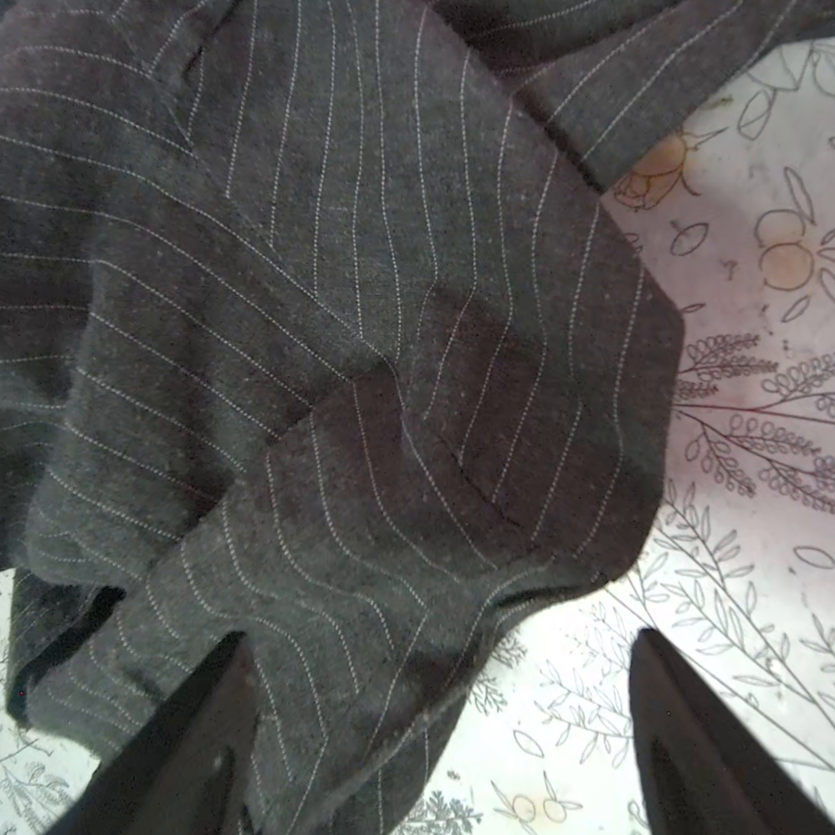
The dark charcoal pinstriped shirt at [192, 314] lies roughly 0.10 metres from the fingertips.
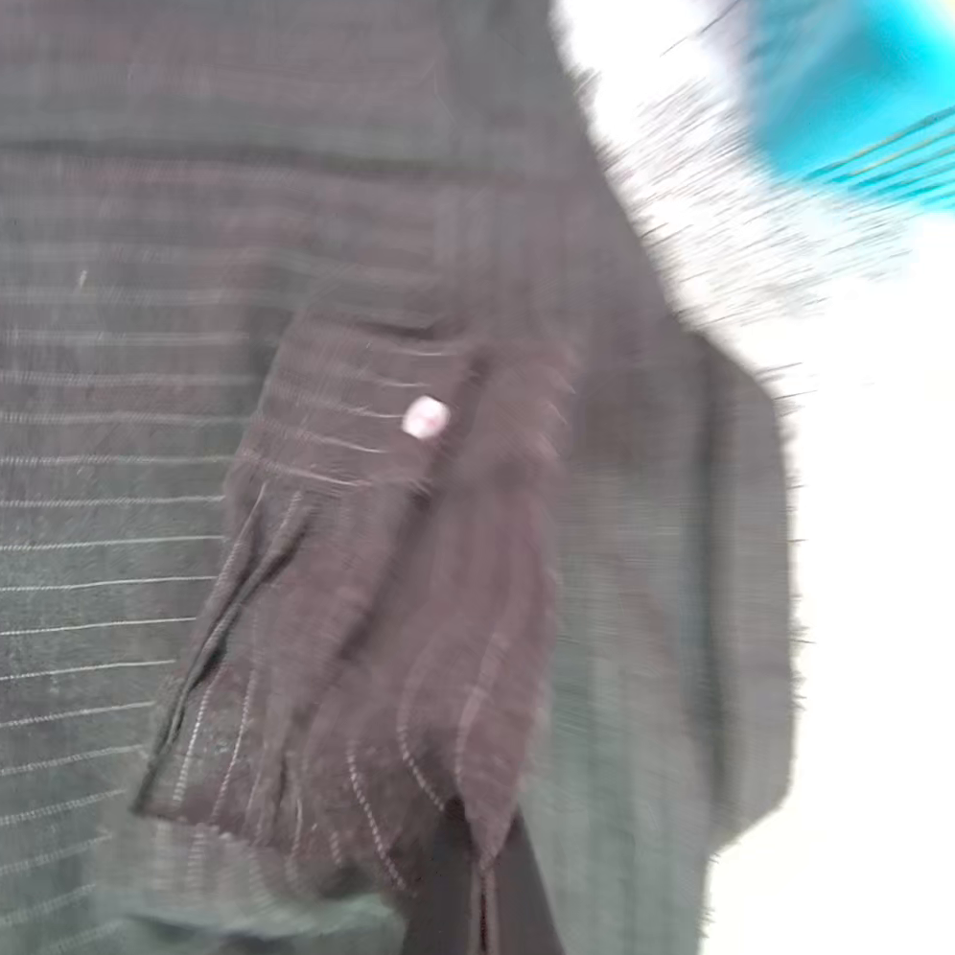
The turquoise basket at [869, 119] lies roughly 0.22 metres from the fingertips.
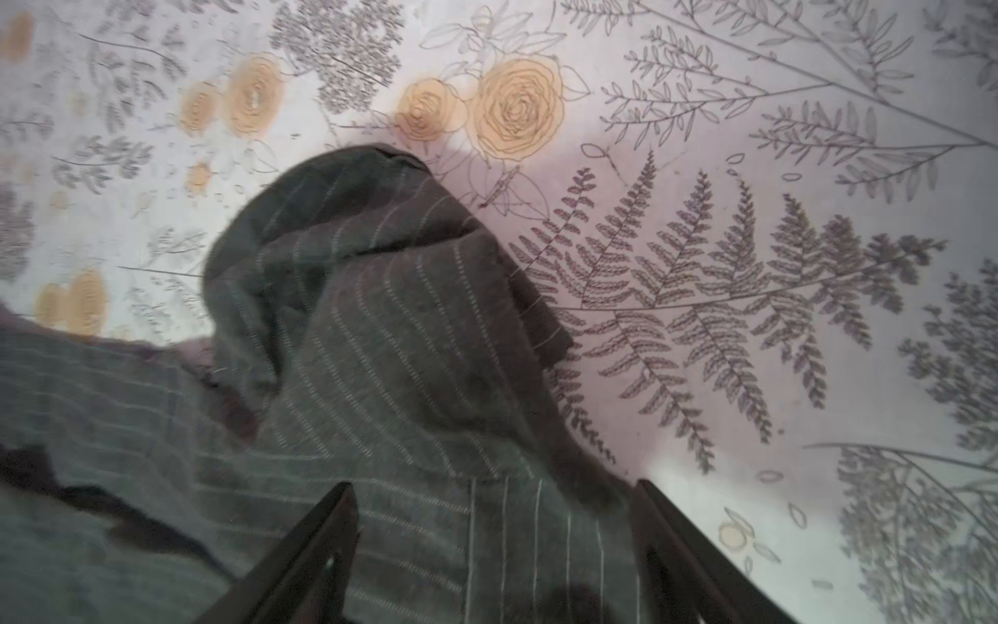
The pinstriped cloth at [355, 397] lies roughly 0.06 metres from the fingertips.
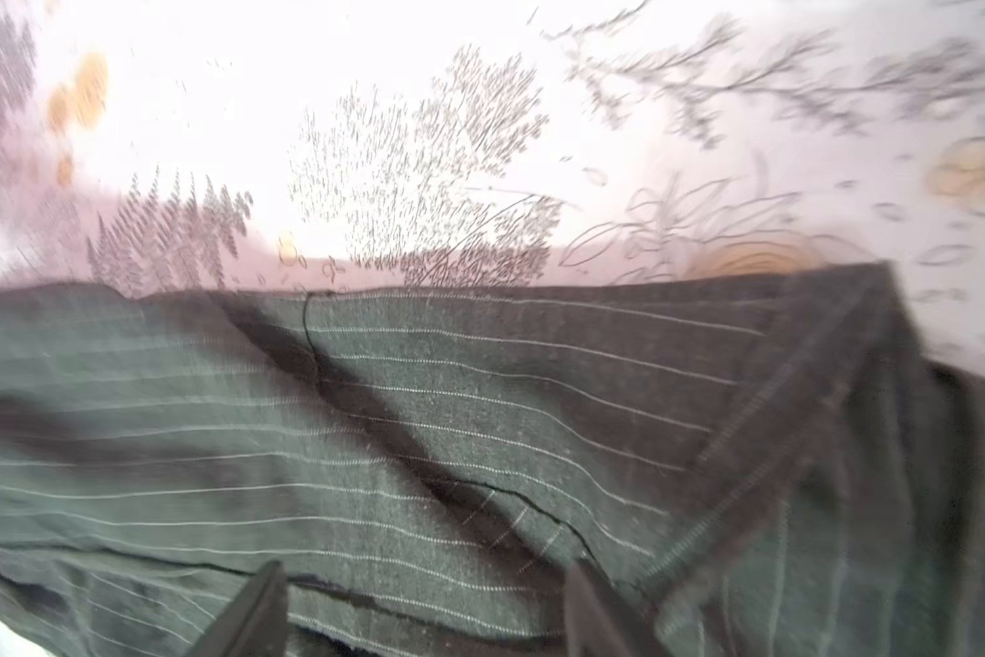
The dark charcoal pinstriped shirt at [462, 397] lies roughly 0.06 metres from the fingertips.
